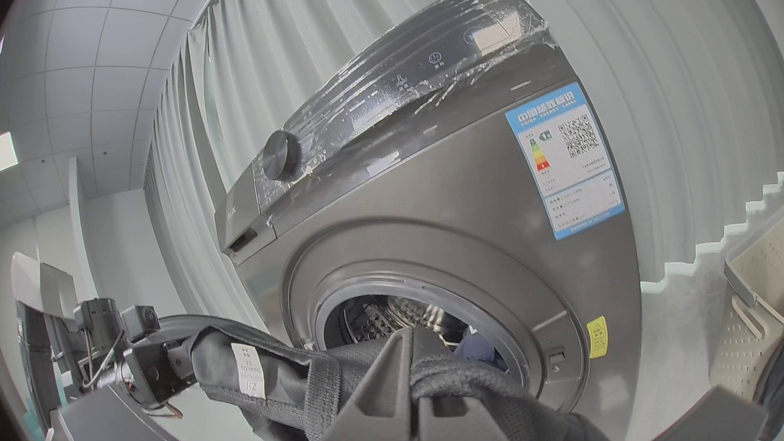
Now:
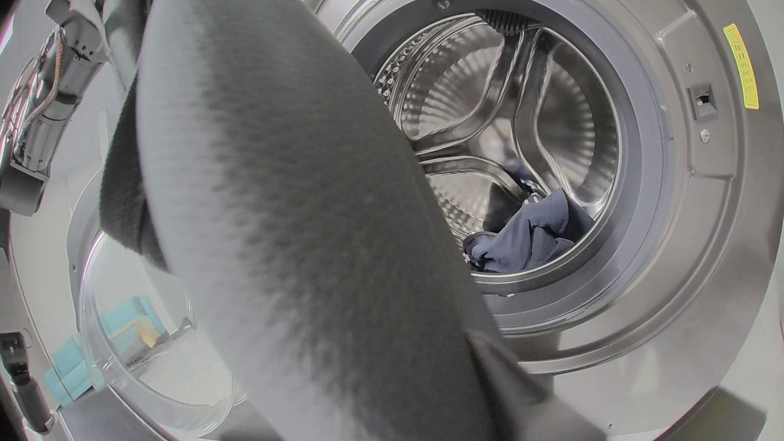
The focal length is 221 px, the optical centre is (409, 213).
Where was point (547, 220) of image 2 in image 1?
[480, 356]
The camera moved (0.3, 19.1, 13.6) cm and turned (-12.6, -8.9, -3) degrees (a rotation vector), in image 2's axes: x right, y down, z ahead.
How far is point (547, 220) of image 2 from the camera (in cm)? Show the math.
Match in image 1: (480, 356)
Lens distortion: too large to triangulate
Depth: about 26.5 cm
